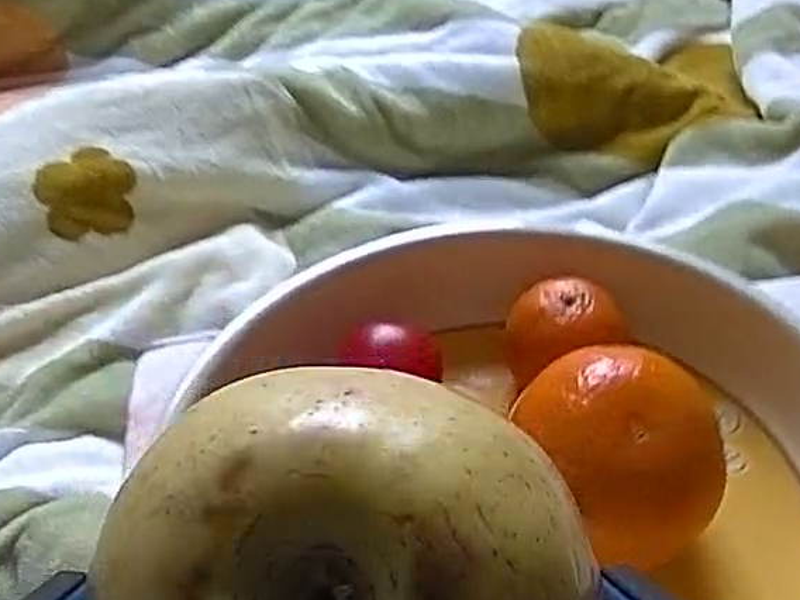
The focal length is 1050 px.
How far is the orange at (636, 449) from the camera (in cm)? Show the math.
True span ≈ 5.3 cm
Opposite edges: (575, 351), (693, 540)
Span in pixels = √((693 - 575)² + (540 - 351)²) = 223 px
Depth = focal length · true span / span in pixels = 1050 · 5.3 / 223 = 25.0 cm
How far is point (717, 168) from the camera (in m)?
0.59
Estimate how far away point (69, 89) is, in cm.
66.3
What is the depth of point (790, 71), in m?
0.64
